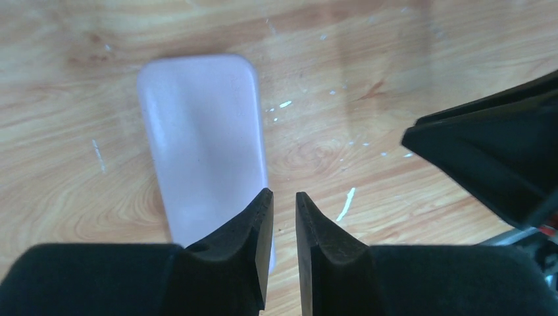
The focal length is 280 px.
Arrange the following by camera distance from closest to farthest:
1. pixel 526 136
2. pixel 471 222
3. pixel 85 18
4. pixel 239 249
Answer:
1. pixel 239 249
2. pixel 526 136
3. pixel 85 18
4. pixel 471 222

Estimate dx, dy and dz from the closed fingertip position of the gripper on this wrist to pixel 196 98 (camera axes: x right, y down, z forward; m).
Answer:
(-0.050, -0.055, 0.014)

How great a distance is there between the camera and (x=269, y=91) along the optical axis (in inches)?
8.07

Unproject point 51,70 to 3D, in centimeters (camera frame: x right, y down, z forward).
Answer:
(-13.8, -5.3, 16.6)

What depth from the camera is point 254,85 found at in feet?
0.56

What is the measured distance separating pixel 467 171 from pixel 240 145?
0.446 feet

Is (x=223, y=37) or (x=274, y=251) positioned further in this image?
(x=274, y=251)

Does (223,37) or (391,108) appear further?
(391,108)

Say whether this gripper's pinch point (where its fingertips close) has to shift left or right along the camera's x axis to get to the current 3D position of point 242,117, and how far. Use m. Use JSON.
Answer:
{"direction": "left", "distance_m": 0.025}

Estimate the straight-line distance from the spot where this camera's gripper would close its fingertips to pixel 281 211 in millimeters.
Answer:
92

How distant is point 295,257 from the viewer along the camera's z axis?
25.6 centimetres

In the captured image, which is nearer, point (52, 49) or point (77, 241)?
point (52, 49)

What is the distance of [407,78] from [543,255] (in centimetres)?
29.6

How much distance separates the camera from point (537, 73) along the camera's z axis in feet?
0.88

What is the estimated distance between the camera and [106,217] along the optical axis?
0.20 metres

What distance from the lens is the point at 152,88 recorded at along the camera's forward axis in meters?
0.16

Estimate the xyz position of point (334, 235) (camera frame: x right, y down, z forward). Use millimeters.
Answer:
(16, 23, 87)

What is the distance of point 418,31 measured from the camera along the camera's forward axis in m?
0.22

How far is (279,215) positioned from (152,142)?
118mm

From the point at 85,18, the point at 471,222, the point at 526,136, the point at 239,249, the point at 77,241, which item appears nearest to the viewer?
the point at 239,249

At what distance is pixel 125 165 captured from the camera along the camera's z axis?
0.19 meters

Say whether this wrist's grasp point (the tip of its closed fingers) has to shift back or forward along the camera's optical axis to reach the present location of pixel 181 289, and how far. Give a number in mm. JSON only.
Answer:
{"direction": "back", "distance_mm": 115}

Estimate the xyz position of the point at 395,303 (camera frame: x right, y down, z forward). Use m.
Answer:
(0.012, 0.015, 0.029)

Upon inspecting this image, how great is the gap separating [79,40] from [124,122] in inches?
2.05

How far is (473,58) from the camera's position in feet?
0.80

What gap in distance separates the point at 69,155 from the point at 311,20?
185 millimetres

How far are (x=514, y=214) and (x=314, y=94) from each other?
0.14 m
